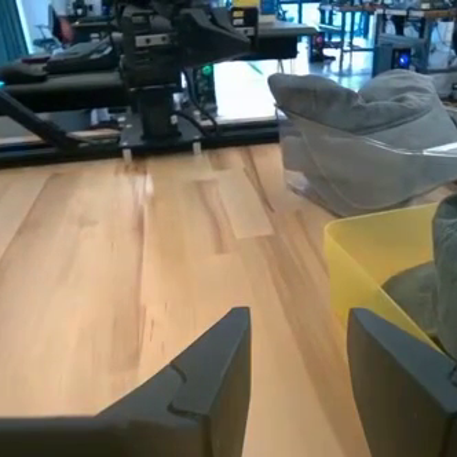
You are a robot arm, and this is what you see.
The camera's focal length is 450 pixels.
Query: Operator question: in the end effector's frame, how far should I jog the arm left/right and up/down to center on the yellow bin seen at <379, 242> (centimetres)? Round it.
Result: The alignment correction needed for the yellow bin seen at <379, 242> in gripper coordinates is 8 cm to the right and 6 cm down.
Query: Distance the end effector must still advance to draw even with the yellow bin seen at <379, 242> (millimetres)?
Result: Something like 238 mm.
